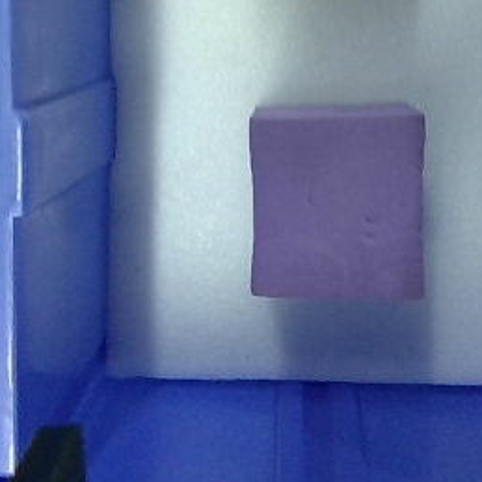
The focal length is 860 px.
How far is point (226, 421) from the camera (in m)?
0.328
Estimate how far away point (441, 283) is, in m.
0.341
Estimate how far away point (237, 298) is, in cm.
34.4
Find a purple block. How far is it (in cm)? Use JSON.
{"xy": [337, 170], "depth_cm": 28.1}
